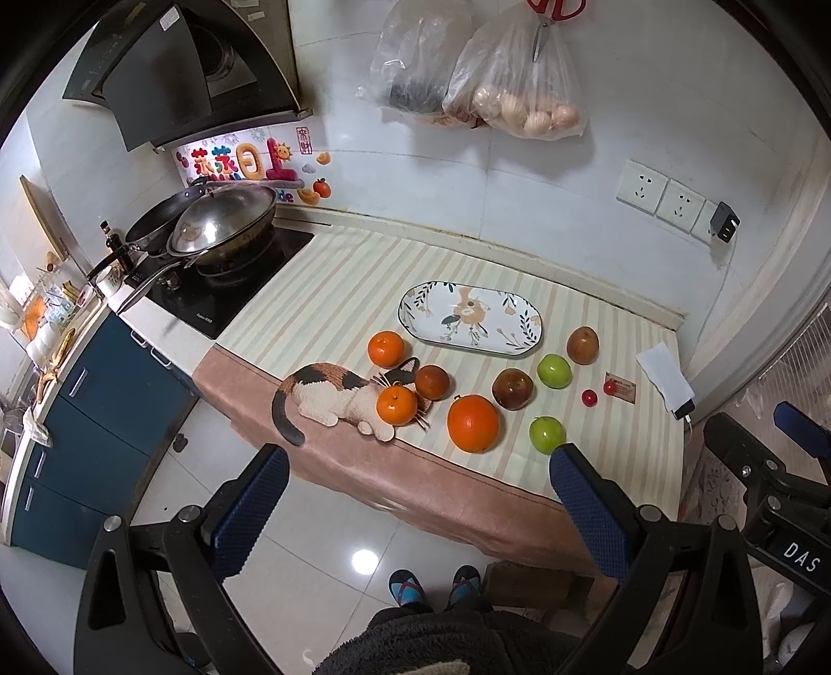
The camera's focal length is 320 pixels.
**Regardless of distance from the camera, which is larger, the brown apple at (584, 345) or the oval floral plate at (442, 312)?
[A] the oval floral plate
[B] the brown apple**
A

**Which way, right or left, should the brown apple be shifted to be centred horizontally in the image?
[A] left
[B] right**
A

**Across the image, toward the brown apple, which way does the striped cloth at (338, 291) need to go? Left or right?
[A] right
[B] left**
A

